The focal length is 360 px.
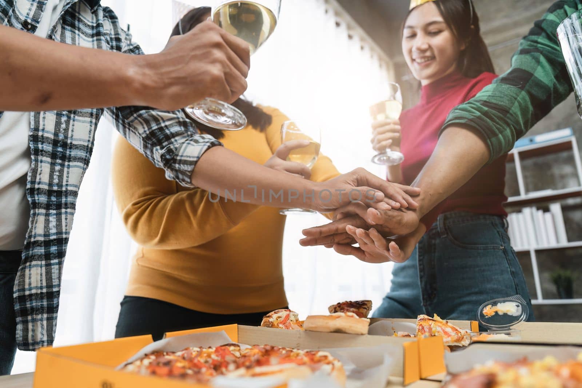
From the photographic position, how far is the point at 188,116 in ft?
3.45

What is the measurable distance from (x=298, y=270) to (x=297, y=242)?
0.14 metres

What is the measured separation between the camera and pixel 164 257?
916mm

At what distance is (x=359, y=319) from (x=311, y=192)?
36cm

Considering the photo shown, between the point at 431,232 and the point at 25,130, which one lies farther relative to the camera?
the point at 431,232

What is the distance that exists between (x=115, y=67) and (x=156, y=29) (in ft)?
3.20

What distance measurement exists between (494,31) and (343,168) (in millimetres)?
694

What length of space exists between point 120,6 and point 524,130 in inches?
51.5

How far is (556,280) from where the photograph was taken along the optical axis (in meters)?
1.87

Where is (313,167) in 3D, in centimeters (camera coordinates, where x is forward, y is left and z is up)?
(105, -7, 8)

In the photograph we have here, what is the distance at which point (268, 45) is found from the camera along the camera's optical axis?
1.66 meters

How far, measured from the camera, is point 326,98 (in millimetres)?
1709

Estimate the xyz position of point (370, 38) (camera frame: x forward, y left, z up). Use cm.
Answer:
(152, -34, 66)

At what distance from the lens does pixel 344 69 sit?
5.70ft

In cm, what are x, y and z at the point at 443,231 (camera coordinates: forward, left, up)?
(103, -44, -11)

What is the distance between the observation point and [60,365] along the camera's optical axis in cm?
30

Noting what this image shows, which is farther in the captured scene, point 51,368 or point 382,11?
point 382,11

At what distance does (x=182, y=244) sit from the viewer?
83cm

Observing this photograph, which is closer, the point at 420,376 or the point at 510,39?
the point at 420,376

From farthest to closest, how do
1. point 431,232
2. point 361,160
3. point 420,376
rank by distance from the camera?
point 361,160 > point 431,232 > point 420,376

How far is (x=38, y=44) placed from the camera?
14.8 inches

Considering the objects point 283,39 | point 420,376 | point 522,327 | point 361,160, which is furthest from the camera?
point 283,39

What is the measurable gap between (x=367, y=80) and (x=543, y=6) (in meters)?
0.63
